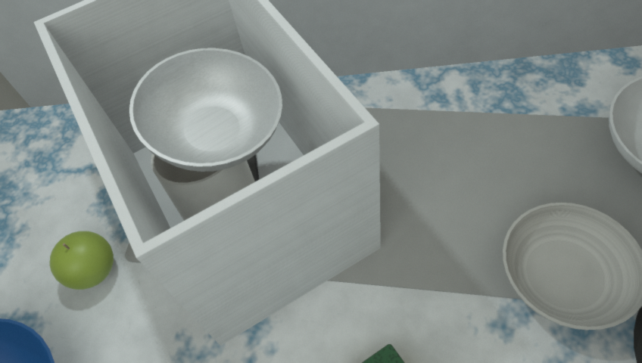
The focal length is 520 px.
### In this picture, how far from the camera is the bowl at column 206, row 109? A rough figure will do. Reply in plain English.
The camera is 0.53 m from the bowl at column 206, row 109.

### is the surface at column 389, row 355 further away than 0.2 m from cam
yes

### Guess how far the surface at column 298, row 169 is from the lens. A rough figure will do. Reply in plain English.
I'd estimate 0.38 m.

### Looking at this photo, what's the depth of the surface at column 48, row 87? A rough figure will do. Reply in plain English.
Around 1.13 m.

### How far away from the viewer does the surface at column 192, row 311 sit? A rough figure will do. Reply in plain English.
Roughly 0.45 m from the viewpoint.

